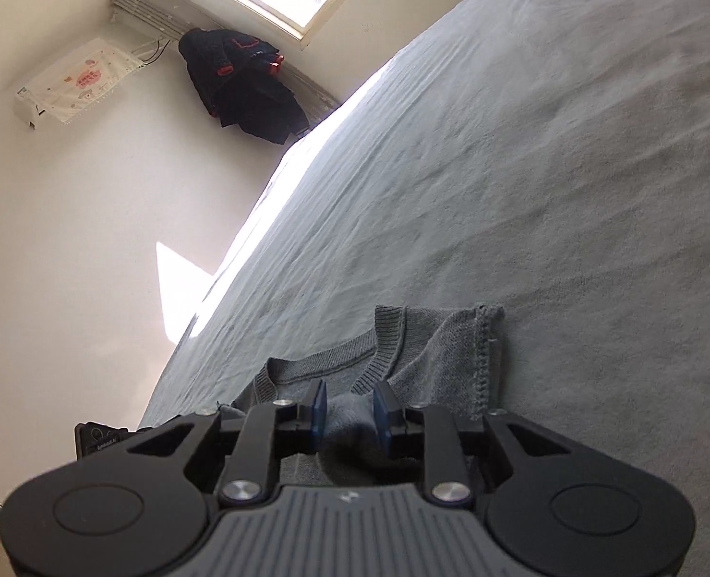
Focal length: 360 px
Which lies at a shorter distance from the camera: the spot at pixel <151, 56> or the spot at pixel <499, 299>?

The spot at pixel <499, 299>.

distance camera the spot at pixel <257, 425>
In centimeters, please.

Approximately 8.6 cm.

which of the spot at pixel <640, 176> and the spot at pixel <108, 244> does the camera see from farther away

The spot at pixel <108, 244>.

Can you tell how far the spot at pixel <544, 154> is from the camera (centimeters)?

Approximately 20.4 cm.

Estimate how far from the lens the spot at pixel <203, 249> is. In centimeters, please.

Approximately 194.9 cm.

